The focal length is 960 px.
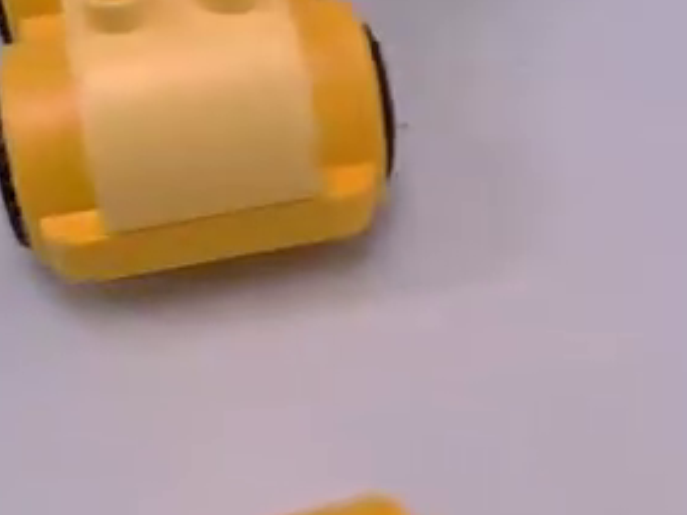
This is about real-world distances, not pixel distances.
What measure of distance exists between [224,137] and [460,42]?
0.08 metres

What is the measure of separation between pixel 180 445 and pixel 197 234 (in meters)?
0.03

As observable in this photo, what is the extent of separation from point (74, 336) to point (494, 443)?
0.07 meters

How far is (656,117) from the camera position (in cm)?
18.6

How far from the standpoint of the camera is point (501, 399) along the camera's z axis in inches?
5.71

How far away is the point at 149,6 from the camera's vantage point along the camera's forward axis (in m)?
0.14

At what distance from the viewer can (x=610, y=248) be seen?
6.49 inches

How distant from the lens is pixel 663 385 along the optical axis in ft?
0.48

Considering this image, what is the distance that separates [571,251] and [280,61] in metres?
0.06

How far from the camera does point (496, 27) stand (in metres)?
0.20

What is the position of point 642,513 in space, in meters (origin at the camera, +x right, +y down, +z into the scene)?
(0.042, 0.036, 0.133)

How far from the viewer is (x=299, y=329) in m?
0.15

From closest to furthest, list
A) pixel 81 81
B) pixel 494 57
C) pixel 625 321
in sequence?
pixel 81 81
pixel 625 321
pixel 494 57

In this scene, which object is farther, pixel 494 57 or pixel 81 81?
pixel 494 57

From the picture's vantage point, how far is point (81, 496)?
132 mm

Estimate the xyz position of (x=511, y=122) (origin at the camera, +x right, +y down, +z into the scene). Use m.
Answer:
(0.031, -0.024, 0.184)

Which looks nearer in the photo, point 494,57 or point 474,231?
point 474,231

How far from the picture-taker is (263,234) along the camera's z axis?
0.478 feet

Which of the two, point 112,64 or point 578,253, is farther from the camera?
point 578,253

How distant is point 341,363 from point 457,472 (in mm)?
25

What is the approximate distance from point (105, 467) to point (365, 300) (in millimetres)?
50

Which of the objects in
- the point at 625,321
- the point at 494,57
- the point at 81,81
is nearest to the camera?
the point at 81,81

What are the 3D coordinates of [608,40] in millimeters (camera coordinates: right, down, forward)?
(52, -42, 200)
